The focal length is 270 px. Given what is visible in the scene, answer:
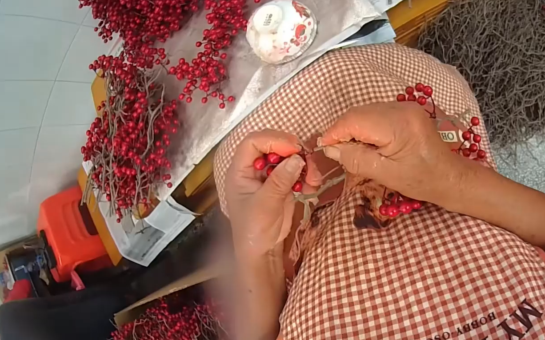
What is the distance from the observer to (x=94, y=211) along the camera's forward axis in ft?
3.33

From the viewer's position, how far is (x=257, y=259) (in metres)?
0.27

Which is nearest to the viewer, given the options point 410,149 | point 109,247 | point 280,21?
point 410,149

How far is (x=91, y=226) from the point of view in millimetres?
1032

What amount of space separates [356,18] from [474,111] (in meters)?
0.31

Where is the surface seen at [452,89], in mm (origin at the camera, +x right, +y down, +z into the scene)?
(340, -172, 435)

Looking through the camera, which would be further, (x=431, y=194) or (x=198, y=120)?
(x=198, y=120)

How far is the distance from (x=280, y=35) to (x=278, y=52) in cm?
2.8

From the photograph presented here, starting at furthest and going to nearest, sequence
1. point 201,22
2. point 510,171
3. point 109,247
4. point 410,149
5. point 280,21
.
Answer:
1. point 109,247
2. point 510,171
3. point 201,22
4. point 280,21
5. point 410,149

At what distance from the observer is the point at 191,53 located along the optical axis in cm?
51.0

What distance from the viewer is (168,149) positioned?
550 millimetres

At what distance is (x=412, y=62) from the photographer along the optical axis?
1.402ft

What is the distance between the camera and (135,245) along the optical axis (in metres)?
0.89

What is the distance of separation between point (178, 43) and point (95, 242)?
0.95 m

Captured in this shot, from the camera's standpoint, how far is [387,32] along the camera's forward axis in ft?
1.64

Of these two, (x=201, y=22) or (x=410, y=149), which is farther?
(x=201, y=22)

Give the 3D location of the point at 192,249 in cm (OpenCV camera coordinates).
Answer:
(-41.1, 38.0, 128.9)

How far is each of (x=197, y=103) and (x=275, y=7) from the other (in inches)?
9.07

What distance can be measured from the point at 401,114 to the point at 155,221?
0.81m

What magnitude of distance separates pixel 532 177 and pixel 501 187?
0.75 m

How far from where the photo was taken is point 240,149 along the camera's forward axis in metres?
0.24

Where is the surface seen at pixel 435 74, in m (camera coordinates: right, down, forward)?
(0.300, -0.196, 0.438)
